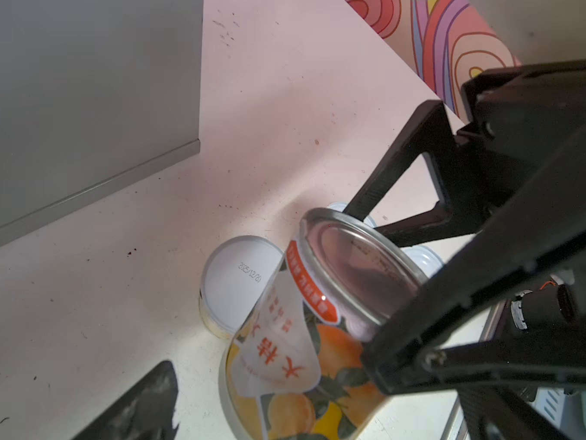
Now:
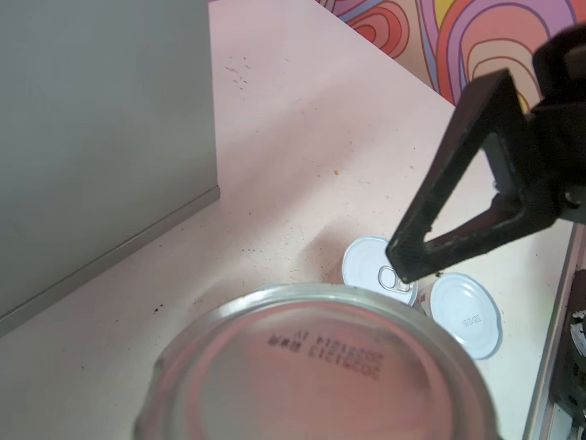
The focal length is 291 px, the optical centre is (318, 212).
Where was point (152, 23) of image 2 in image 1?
out of view
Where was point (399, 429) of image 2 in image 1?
moved
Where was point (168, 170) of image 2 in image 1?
[150, 114]
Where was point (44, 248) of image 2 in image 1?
[15, 176]
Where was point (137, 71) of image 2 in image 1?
[127, 2]
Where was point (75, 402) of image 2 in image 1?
[44, 331]
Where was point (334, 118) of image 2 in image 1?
[319, 88]
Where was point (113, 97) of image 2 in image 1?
[101, 25]
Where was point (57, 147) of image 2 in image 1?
[38, 69]
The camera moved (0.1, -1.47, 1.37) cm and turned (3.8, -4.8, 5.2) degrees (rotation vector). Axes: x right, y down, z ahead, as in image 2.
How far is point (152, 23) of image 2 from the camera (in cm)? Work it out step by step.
Match in image 1: out of view, so can't triangulate
Estimated depth: about 15.6 cm
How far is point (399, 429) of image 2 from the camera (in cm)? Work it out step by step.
Match in image 1: it moved, so can't triangulate
Estimated depth: about 5.3 cm
